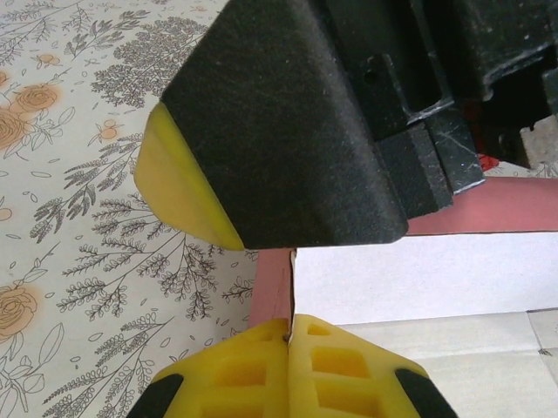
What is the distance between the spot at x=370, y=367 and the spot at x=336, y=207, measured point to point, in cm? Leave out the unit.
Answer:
3.2
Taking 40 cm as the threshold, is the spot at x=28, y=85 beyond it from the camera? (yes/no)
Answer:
No.
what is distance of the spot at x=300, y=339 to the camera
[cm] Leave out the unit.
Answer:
7.7
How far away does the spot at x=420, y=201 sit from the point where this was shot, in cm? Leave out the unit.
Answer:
7.5
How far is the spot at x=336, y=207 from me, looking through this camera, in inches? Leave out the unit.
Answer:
2.7
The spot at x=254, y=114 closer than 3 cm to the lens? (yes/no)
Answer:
No.
